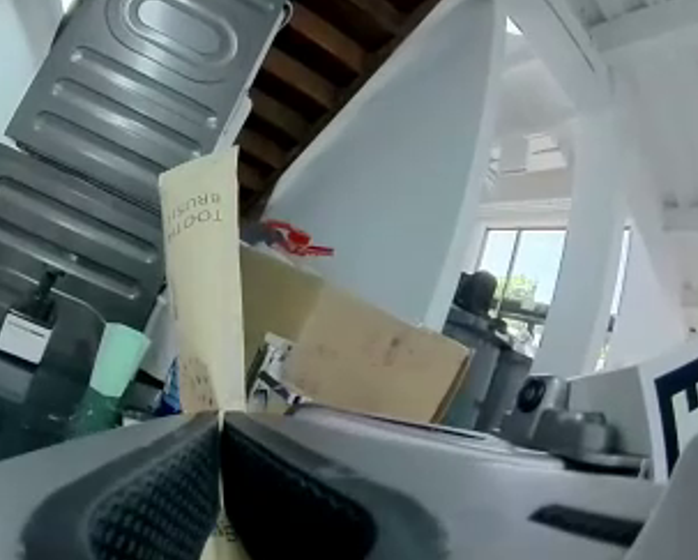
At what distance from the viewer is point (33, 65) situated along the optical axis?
2059 millimetres

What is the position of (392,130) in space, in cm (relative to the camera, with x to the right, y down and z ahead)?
(24.2, -72.0, 167.7)

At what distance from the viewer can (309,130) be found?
6.632 ft

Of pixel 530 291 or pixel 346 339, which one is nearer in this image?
pixel 346 339

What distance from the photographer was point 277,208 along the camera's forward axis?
2.423m

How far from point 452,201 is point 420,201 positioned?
155 mm

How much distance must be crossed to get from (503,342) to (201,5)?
1.626m

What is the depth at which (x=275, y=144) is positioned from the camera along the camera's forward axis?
214.6 centimetres

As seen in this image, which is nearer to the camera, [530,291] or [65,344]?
[65,344]

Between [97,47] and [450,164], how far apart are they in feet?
3.970

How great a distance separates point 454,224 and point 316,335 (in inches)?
29.14

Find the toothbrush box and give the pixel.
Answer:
[203, 291]

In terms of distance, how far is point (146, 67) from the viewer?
61.6cm

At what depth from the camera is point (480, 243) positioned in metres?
4.510

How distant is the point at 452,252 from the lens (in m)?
1.205

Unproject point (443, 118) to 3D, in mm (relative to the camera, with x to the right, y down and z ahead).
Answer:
(419, -648, 1415)

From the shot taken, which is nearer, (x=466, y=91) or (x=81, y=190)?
(x=81, y=190)

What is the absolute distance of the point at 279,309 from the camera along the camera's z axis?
71.4 centimetres
